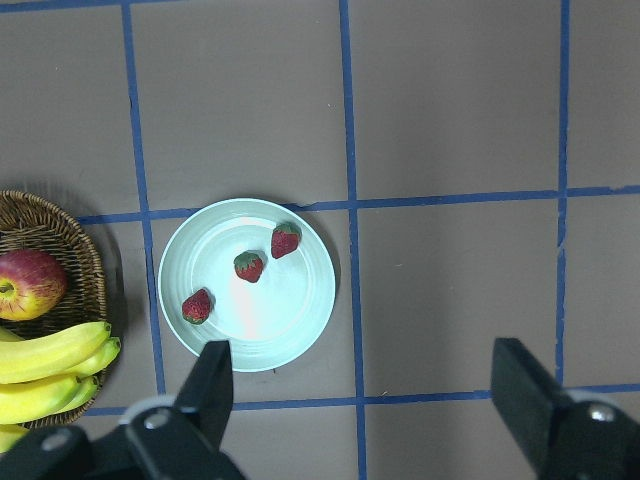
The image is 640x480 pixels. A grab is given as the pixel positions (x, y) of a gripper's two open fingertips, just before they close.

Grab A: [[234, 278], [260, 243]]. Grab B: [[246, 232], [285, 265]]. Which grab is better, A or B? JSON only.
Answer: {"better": "A", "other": "slips"}

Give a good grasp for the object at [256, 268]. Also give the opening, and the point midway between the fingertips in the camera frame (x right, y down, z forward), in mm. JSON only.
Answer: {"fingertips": [[232, 247], [270, 281]], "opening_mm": 58, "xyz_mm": [-87, 30, 534]}

